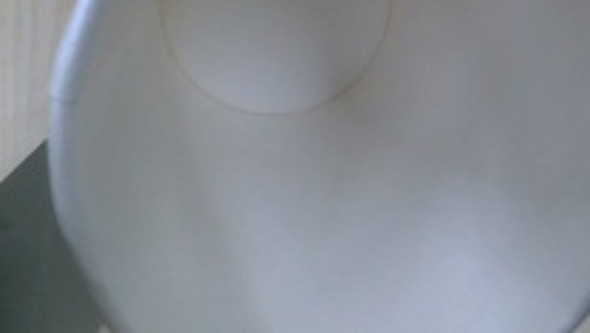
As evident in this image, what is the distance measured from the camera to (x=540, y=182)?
0.313 ft

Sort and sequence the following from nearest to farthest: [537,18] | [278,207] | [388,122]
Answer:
1. [537,18]
2. [278,207]
3. [388,122]

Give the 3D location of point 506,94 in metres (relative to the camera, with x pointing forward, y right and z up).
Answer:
(0.103, 0.036, 0.012)

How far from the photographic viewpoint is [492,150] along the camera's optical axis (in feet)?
0.348

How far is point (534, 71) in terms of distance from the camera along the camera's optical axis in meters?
0.094

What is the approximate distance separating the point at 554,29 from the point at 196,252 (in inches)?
2.47

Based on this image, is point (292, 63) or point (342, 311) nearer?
point (342, 311)

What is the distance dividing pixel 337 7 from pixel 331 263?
2.87 inches

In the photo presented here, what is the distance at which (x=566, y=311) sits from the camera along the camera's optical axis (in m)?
0.086

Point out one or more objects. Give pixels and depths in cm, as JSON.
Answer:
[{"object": "cup", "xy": [368, 108], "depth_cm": 15.0}]

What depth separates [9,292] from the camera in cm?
6.8

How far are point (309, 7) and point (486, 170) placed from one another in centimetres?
6.6

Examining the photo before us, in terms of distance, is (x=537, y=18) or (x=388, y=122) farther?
(x=388, y=122)

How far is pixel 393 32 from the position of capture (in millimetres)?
147

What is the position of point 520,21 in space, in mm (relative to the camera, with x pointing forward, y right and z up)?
(94, 35, 23)

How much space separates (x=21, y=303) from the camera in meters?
0.069

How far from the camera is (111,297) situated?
0.229ft

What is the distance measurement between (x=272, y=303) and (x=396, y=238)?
2.6 cm
